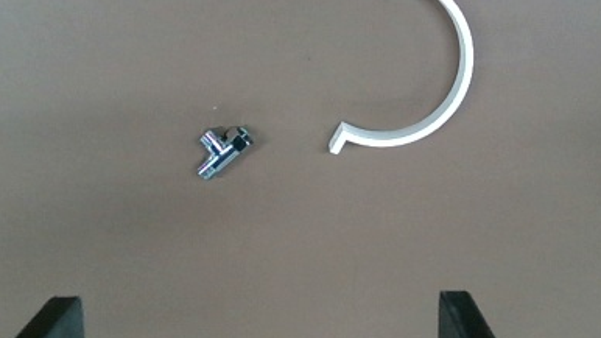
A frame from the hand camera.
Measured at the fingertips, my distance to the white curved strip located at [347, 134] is 0.394 metres.
